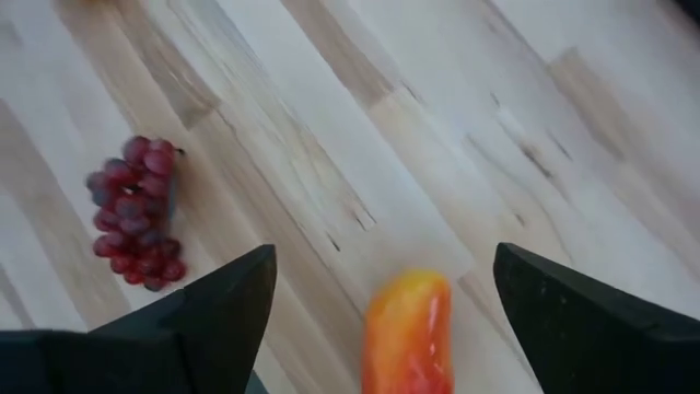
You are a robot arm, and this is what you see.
the spot at (636, 206) z distance from camera:
25.6 cm
distance from camera to the spot at (503, 21):
27.7 cm
depth at the spot at (165, 116):
31.6 cm
real distance the spot at (165, 116) to the spot at (673, 241):
41.6 cm
point-to-point distance the spot at (581, 91)–the spot at (636, 206):
9.4 cm
